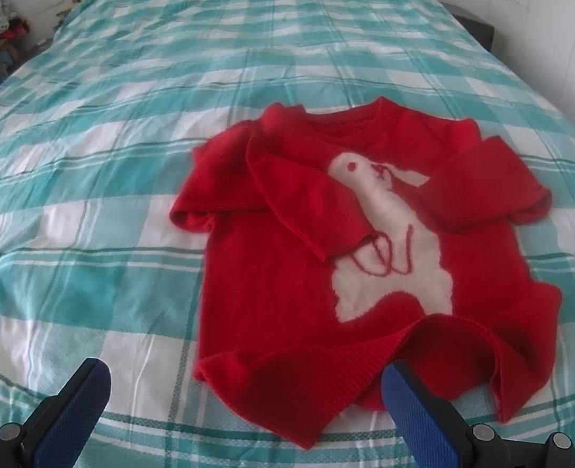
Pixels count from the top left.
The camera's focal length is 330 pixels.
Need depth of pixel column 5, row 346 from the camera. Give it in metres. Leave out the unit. 0.235
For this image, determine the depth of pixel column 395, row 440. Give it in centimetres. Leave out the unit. 19.4
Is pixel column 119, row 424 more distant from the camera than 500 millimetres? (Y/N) N
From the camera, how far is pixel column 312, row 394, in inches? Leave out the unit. 7.8
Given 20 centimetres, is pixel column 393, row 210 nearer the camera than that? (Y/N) N
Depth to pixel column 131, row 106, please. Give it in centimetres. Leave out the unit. 48.8
